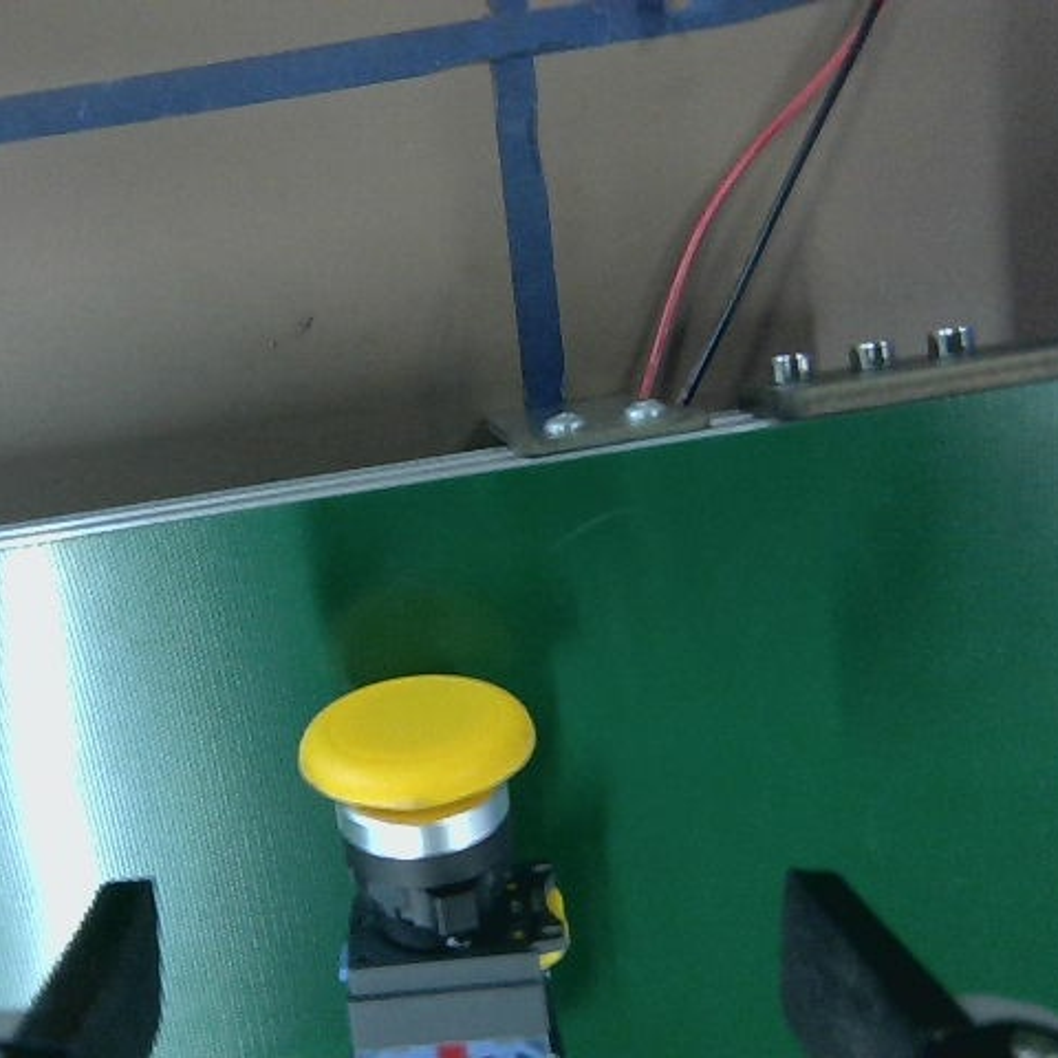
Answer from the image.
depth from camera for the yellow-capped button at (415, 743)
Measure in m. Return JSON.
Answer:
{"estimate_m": 0.168}
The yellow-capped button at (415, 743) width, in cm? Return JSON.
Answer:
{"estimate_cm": 3.9}
